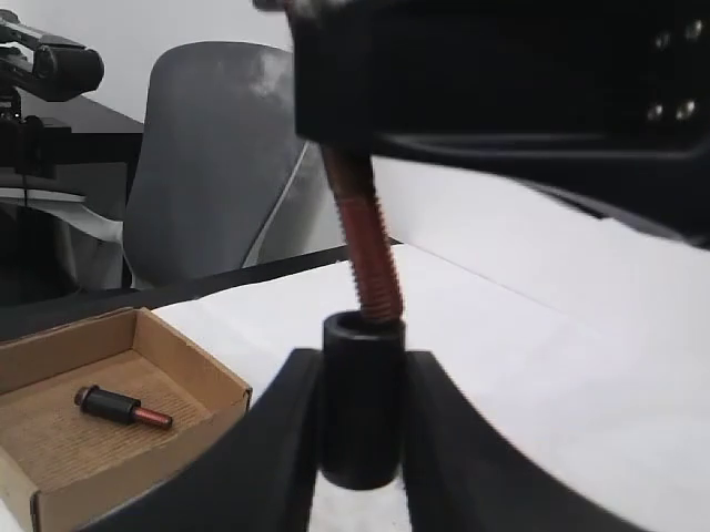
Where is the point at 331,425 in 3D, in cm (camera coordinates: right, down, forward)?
(-0.5, 3.6, 10.8)

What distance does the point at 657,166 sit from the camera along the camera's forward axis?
87 mm

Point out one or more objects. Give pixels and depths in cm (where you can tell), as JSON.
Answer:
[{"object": "black sleeve", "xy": [362, 411], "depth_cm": 10.6}, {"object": "copper-coloured bolt", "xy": [364, 248], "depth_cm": 10.7}, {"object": "white-covered bench", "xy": [577, 366], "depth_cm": 58.6}, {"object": "cardboard box", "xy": [153, 478]}]

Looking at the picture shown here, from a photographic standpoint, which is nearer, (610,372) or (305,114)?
(305,114)

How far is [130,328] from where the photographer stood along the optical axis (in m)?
0.487

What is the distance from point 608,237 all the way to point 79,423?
57.0 centimetres

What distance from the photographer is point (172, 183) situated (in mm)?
1074

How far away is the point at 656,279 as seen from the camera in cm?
61.8

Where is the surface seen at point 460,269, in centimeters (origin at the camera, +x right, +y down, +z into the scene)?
(15.1, 4.0, 78.5)

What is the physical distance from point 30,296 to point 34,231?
308 millimetres

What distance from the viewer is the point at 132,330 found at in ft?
1.606

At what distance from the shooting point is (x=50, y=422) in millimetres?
399

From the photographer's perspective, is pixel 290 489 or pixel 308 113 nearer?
pixel 290 489

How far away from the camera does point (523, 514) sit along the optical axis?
6.2cm

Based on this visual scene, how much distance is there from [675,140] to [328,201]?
35.35 inches

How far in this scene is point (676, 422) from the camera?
0.519 metres

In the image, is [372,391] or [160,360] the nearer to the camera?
[372,391]

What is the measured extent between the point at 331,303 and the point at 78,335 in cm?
27.0
